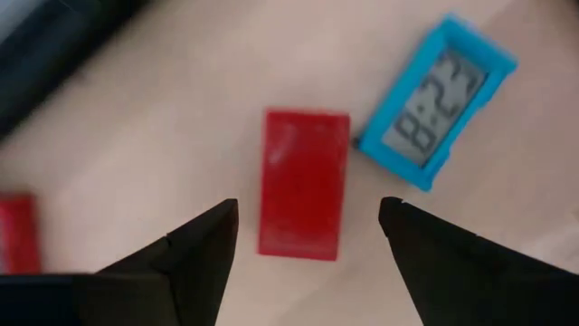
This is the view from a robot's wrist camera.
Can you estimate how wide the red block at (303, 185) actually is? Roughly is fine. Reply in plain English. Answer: Measured across, the red block at (303, 185) comes to 34 mm.
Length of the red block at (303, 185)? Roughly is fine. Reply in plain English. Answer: Measured along its longest side, the red block at (303, 185) is about 61 mm.
